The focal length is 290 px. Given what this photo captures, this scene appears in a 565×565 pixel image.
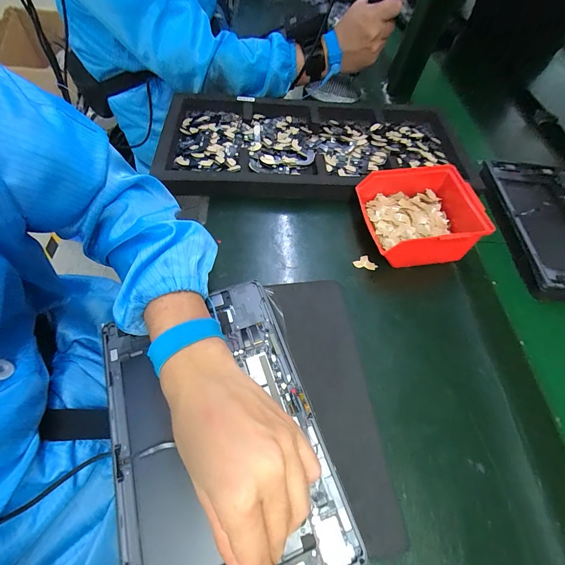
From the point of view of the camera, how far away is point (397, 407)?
296 millimetres

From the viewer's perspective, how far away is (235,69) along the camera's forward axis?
49.9 cm

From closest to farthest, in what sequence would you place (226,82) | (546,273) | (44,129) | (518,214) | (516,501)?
(44,129) < (516,501) < (546,273) < (518,214) < (226,82)

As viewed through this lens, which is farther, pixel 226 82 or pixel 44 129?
pixel 226 82

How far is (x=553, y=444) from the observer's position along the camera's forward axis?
0.929 ft

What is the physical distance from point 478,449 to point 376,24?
0.604 m

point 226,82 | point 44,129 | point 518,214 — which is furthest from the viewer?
point 226,82

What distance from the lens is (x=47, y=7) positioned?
570 millimetres

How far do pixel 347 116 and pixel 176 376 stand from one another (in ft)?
1.700

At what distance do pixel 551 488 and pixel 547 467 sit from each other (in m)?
0.017

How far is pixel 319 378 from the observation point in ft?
0.942

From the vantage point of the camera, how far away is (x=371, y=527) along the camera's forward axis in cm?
23.5

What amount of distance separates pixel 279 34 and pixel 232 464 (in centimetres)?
60.7

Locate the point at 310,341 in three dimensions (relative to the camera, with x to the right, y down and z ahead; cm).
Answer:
(3.0, 6.2, 30.7)

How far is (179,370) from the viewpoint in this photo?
21.1 cm

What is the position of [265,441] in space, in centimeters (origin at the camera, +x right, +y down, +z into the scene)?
(-1.1, 9.6, 17.7)

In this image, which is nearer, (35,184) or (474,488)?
(35,184)

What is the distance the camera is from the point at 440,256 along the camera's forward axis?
374 millimetres

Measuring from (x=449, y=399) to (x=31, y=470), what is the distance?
0.430 metres

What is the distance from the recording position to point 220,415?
0.615ft

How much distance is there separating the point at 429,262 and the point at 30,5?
0.789 meters

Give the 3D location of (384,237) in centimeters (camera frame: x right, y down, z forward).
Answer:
(13.6, -6.0, 39.0)

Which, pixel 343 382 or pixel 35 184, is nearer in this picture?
pixel 35 184
